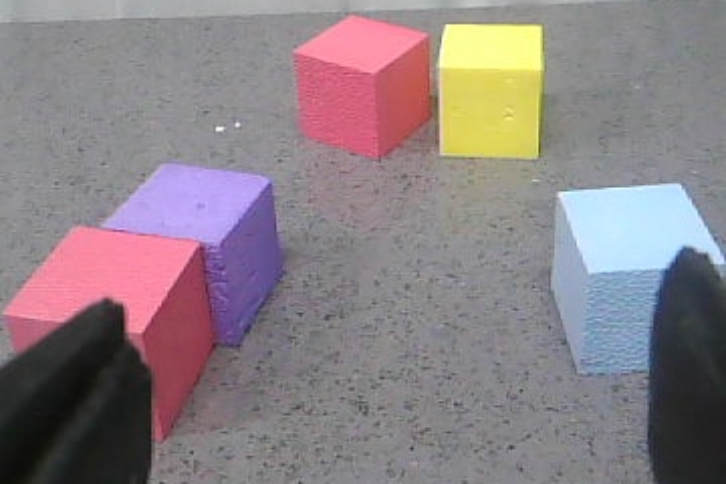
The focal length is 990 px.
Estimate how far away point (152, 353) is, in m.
0.395
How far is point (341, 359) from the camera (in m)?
0.456
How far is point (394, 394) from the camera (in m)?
0.436
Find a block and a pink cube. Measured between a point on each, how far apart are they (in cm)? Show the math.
Block: pixel (618, 236), depth ≈ 43.2 cm
Pink cube: pixel (359, 71), depth ≈ 57.5 cm
Gap across the image ≈ 14.8 cm
Depth gap = 57.5 - 43.2 = 14.3 cm
Total distance = √(gap across the image² + depth gap²) = √(14.8² + 14.3²) = 20.6 cm
